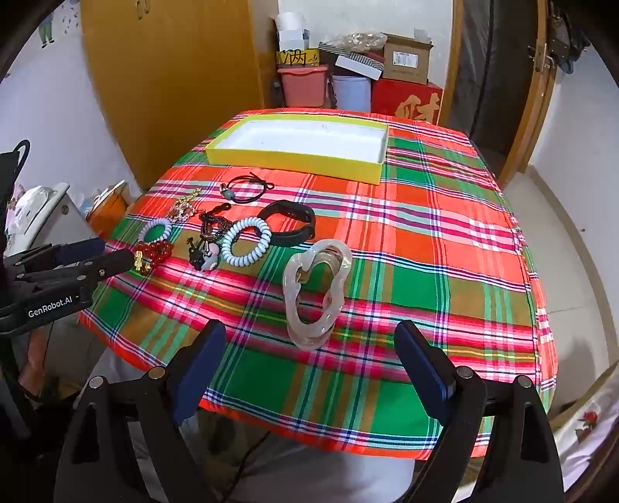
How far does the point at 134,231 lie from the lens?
10.79 inches

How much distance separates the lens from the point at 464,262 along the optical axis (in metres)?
0.213

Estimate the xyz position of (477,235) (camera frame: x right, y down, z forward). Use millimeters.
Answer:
(204, -28, 233)

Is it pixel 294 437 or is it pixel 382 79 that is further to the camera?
pixel 382 79

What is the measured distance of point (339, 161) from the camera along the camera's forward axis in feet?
0.927

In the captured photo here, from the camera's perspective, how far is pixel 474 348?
0.528ft

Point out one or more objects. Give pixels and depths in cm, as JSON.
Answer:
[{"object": "plaid-covered desk", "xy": [445, 247], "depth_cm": 22.6}]

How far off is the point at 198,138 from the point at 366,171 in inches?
35.00

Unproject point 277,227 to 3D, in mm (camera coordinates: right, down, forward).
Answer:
(-33, -34, 257)

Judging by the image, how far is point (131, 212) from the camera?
30.2 centimetres

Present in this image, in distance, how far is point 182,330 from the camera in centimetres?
18.6

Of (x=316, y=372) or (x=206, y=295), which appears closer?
(x=316, y=372)

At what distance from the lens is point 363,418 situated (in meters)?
0.138

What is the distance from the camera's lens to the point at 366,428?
133 millimetres

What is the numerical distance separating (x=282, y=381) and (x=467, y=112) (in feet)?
6.670

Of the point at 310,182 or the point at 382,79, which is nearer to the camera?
the point at 310,182

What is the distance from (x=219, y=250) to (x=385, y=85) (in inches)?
46.34

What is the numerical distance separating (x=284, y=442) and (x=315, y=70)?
45.93 inches
